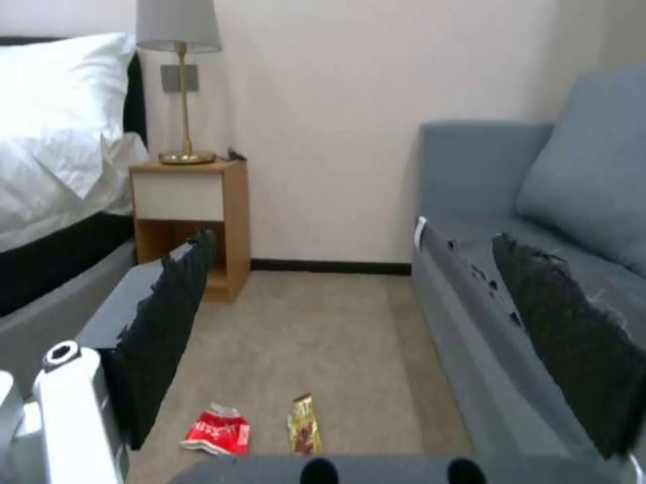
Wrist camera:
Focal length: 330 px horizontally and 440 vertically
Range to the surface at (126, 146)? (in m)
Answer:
1.403
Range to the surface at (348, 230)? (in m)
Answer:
1.627
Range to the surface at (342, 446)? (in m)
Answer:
0.802
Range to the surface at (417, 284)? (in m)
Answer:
1.387
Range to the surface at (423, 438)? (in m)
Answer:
0.819
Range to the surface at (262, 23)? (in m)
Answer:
1.472
